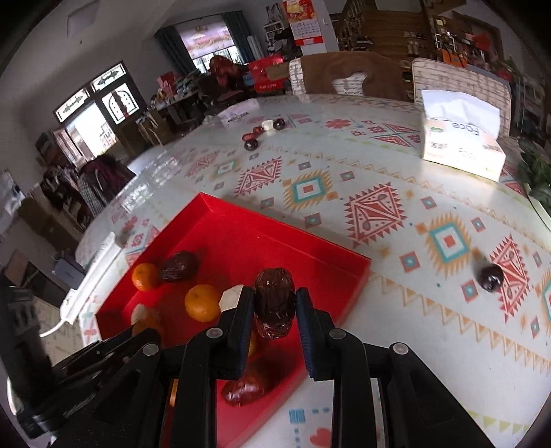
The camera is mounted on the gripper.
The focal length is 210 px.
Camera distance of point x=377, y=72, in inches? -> I'd say 19.8 inches.
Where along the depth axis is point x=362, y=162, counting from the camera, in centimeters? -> It's 27.2 centimeters away.
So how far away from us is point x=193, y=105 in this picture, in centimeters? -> I'd estimate 307.0 centimeters.
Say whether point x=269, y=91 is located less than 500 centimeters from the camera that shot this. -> yes
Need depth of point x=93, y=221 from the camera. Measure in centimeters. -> Roughly 51.4 centimeters from the viewpoint.
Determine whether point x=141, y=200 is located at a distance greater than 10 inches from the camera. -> yes
